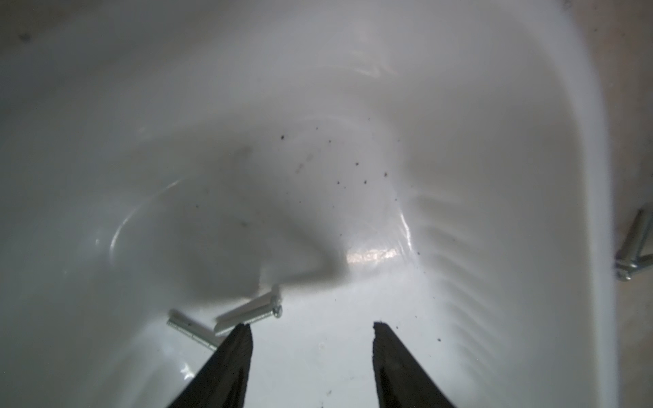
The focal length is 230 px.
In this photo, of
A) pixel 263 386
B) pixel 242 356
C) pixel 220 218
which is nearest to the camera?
pixel 242 356

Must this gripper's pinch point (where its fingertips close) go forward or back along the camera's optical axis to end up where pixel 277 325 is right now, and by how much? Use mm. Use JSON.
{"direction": "forward", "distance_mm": 26}

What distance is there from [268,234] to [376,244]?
0.05m

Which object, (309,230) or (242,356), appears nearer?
(242,356)

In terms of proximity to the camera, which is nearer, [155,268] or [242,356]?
[242,356]

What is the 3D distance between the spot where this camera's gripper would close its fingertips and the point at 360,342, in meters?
0.05

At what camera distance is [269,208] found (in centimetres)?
10.4

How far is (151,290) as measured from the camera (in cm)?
10.7

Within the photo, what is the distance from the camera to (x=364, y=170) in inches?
4.04

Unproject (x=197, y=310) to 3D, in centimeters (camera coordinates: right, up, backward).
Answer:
(-5.9, -4.9, -11.3)

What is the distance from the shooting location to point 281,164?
98 mm

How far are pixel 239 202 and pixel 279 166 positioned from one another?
0.077 ft

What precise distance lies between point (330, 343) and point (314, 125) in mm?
107

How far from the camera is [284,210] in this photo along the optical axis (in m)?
0.10

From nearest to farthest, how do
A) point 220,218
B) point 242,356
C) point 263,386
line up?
point 242,356
point 220,218
point 263,386

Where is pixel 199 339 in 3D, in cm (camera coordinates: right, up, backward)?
(-5.9, -6.4, -11.5)

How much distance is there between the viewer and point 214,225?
0.10 metres

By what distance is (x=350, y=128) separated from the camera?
0.318ft

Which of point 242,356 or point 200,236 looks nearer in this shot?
point 242,356

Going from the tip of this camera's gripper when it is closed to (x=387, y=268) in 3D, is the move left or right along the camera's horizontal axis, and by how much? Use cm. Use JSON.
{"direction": "right", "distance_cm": 3.6}

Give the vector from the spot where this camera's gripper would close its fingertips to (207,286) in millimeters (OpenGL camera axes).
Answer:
(-53, 13, -15)

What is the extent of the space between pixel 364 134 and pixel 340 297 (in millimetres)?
77

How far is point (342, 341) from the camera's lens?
12.6 centimetres

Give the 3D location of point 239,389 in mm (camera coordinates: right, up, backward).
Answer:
(-28, -62, -81)

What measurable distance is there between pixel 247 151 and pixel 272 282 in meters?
0.06

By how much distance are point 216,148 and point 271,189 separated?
2.7cm

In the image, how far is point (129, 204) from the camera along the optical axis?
94 mm
